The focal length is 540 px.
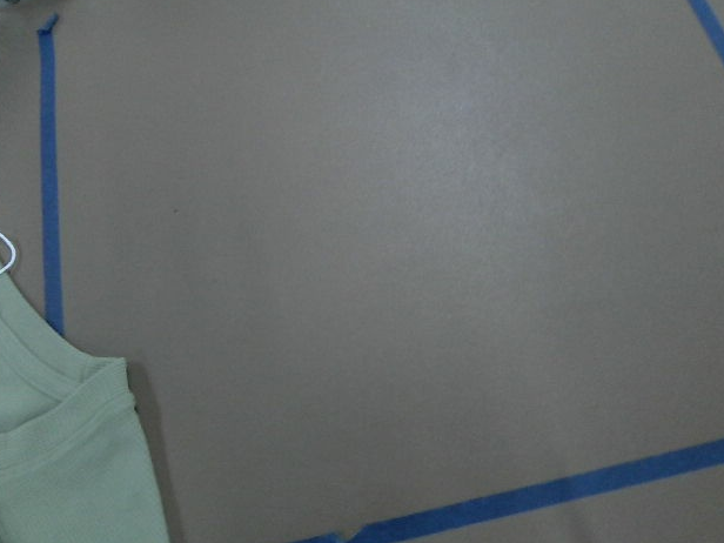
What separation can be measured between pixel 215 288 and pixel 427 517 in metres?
0.154

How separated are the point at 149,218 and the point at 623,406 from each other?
264 millimetres

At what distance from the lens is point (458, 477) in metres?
0.246

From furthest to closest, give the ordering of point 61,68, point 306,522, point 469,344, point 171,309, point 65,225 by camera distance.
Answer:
1. point 61,68
2. point 65,225
3. point 171,309
4. point 469,344
5. point 306,522

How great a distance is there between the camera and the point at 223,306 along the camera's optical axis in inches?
11.24

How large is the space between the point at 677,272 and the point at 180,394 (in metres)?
0.254

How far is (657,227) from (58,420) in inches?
12.53

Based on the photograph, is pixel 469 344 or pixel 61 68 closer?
pixel 469 344

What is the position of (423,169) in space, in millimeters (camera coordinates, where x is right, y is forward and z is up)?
(34, 301, 56)

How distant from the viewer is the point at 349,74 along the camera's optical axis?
1.074 ft

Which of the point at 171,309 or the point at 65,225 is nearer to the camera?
the point at 171,309

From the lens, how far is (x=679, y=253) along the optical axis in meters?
0.271

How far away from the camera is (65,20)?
365 mm

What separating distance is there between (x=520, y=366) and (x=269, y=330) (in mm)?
125

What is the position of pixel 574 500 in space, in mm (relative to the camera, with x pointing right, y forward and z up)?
(93, 239, -100)

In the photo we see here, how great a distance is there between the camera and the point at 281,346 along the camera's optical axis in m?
0.275

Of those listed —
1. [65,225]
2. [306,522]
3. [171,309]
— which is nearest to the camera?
[306,522]

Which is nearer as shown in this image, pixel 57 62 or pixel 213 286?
pixel 213 286

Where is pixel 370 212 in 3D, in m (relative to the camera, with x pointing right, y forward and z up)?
(0.005, 0.295, 0.032)

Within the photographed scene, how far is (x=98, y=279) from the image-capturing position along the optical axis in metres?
0.298

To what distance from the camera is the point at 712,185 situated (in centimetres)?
28.2

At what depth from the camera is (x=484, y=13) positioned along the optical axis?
0.333m

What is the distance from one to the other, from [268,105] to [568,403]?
0.233 metres
